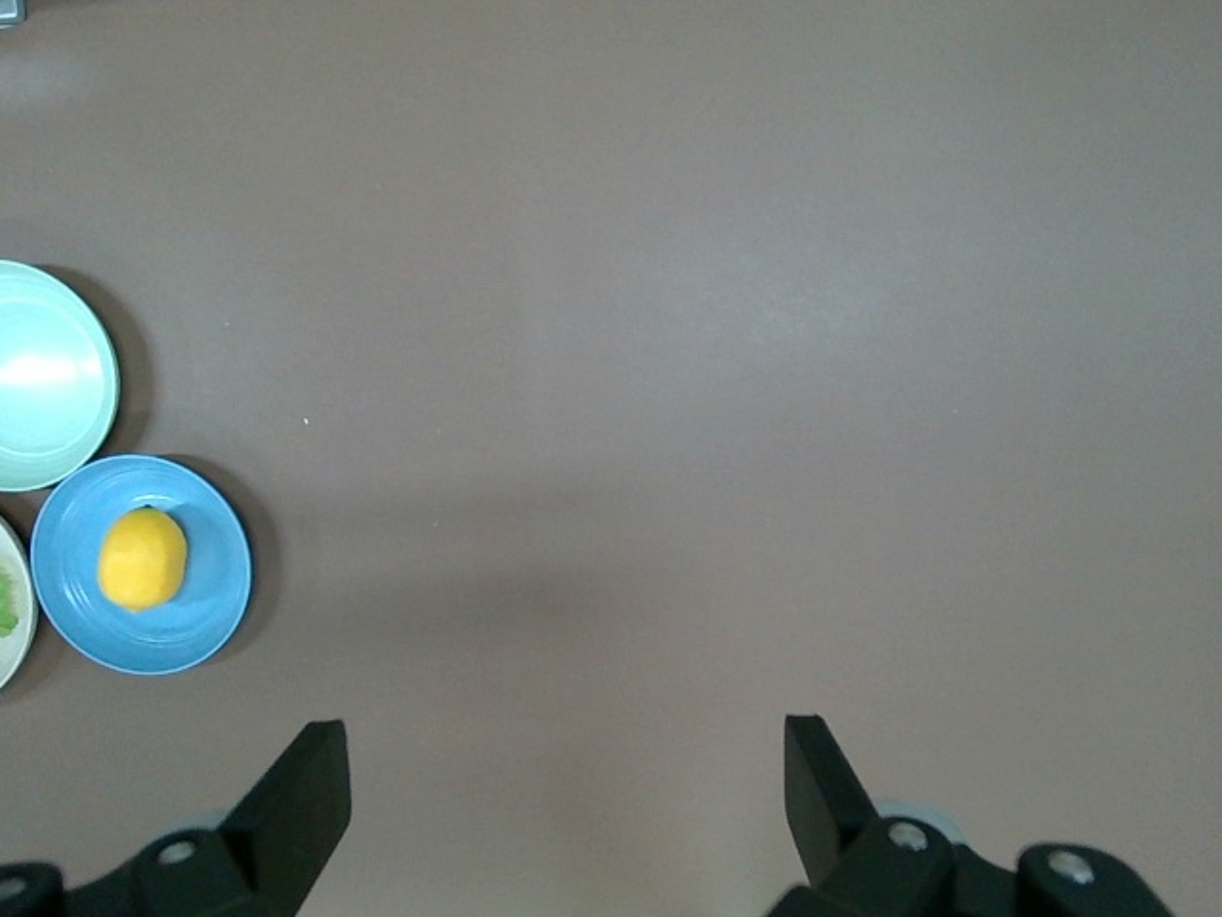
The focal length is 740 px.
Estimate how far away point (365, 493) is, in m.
0.653
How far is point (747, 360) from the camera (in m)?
0.622
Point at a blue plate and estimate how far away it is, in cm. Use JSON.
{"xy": [216, 574], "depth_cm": 65.9}
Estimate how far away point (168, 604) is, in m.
0.666
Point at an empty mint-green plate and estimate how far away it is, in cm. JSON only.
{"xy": [48, 375], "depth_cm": 64.7}
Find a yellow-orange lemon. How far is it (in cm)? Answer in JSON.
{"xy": [140, 556], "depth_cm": 60.8}
